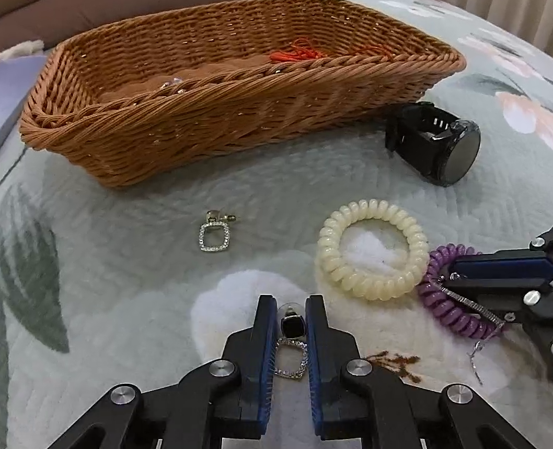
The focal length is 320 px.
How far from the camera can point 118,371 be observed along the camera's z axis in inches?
4.16

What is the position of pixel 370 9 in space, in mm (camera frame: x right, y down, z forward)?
(88, -208, 252)

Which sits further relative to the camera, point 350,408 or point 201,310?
point 201,310

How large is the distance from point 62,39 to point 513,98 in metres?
0.72

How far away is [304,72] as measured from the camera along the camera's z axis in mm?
135

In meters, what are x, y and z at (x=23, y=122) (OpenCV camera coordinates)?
(-0.118, -0.046, 0.110)

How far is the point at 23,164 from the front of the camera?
0.19 metres

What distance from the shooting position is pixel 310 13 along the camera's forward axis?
0.921ft

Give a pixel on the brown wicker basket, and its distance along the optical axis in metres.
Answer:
(248, 116), 0.162 metres

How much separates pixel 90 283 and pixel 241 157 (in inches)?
4.38

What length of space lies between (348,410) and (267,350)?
32 mm

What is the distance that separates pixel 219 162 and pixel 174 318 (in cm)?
9.8

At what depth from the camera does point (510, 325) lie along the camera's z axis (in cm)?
12.1

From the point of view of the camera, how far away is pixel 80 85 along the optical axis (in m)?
0.20

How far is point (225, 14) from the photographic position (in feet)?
0.82

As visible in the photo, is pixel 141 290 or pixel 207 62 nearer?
pixel 141 290

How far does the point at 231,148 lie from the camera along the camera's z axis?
18.5 cm

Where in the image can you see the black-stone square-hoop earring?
[291,348]

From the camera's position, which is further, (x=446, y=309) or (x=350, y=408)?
(x=446, y=309)
